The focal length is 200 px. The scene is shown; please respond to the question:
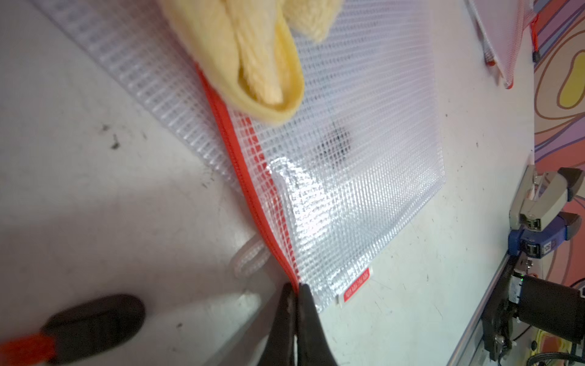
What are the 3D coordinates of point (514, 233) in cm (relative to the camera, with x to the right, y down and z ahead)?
(34.9, 7.8, 32.1)

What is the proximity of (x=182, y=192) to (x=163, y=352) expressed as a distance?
52mm

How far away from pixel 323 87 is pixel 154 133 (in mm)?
69

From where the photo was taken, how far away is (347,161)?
0.351ft

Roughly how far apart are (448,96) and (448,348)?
234 mm

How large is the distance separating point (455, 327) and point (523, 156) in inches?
13.12

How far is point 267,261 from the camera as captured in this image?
9.2cm

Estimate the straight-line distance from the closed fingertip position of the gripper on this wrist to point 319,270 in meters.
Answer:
0.019

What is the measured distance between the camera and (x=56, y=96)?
5.3 cm

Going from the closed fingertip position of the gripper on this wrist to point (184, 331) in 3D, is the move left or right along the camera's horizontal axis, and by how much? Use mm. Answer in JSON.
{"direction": "left", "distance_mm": 40}

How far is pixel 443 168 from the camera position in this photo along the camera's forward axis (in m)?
0.184

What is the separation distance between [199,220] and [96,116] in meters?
0.041

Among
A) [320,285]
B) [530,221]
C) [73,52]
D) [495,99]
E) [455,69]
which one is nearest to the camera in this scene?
[73,52]

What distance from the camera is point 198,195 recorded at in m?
0.074

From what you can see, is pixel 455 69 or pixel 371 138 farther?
pixel 455 69

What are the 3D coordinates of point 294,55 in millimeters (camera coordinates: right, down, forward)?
(0, -36, 62)

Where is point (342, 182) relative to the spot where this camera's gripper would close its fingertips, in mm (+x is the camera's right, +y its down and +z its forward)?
(26, -50, 11)

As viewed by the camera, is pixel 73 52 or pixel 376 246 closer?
pixel 73 52

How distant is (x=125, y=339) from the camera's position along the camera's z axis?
62 mm

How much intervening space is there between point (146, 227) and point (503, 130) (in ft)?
1.363

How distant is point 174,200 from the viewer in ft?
0.228

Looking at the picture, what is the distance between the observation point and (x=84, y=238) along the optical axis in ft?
0.190

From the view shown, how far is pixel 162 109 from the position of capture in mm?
65

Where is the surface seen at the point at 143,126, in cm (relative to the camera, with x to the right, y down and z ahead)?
(-4.6, -1.6, 6.3)

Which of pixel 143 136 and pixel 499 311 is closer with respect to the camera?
pixel 143 136

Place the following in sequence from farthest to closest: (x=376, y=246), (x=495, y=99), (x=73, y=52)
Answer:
(x=495, y=99) > (x=376, y=246) > (x=73, y=52)

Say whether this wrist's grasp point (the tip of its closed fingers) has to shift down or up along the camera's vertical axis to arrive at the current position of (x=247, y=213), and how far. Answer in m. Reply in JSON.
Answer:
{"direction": "up", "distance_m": 0.038}
